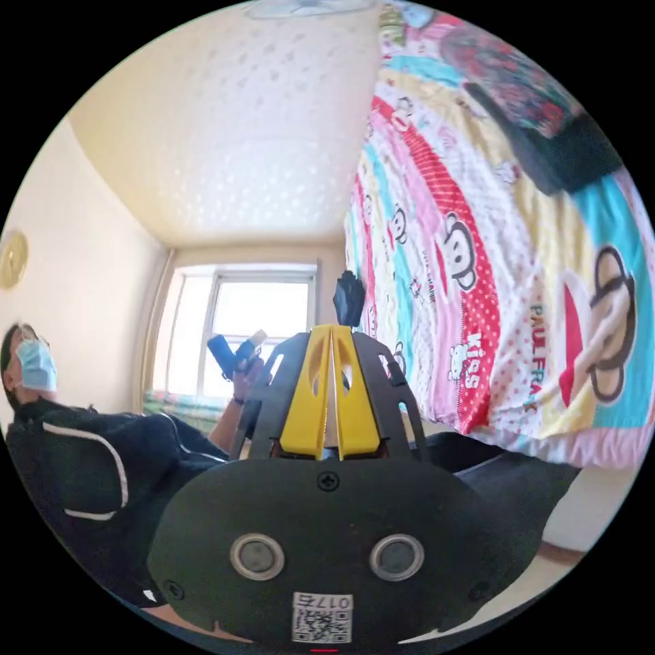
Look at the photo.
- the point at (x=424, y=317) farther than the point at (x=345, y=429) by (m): 0.45
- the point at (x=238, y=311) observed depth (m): 2.16
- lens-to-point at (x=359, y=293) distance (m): 1.18
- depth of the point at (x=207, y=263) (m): 2.00
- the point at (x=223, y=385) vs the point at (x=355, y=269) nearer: point at (x=355, y=269)
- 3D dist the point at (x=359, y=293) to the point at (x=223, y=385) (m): 1.84
